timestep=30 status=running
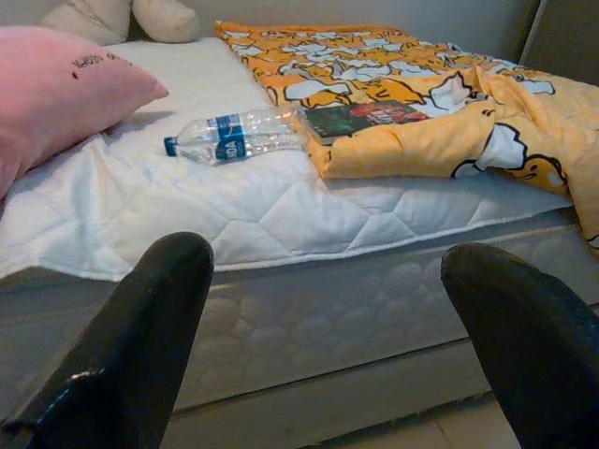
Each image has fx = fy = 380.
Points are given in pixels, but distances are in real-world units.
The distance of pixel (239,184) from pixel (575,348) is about 44.8cm.
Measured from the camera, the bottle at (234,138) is 53.0cm away.
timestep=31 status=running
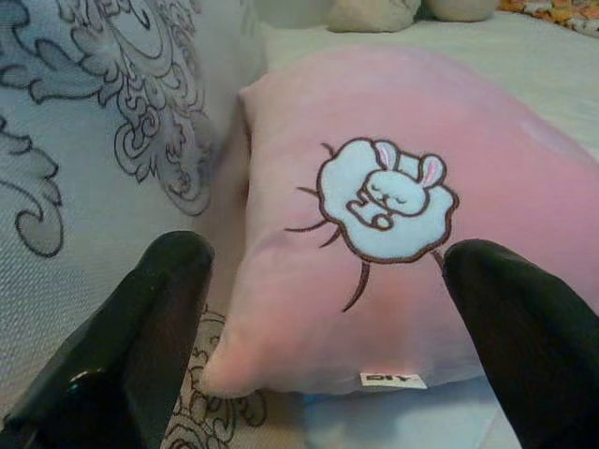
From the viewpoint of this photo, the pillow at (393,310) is 18.6cm away.
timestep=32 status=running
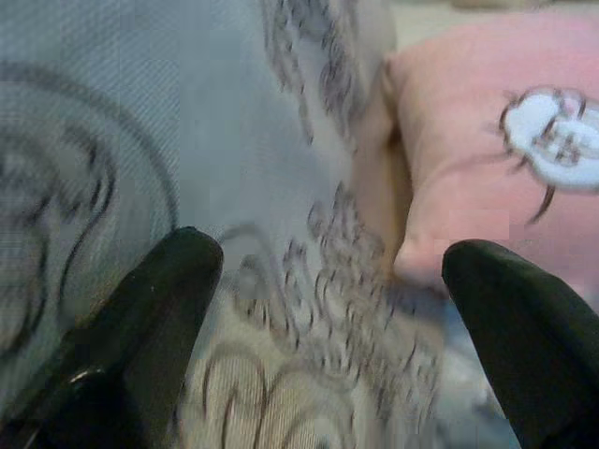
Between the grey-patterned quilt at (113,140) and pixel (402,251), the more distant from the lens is pixel (402,251).
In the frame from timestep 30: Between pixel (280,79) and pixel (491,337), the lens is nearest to pixel (491,337).
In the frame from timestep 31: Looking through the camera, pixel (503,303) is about 7.8cm away.
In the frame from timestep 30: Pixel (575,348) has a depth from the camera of 6.1cm.
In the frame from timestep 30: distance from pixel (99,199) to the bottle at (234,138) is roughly 18.8cm
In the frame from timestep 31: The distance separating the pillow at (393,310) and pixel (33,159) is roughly 16.6cm.
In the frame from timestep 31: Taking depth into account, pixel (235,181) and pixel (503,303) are 30.2cm apart.
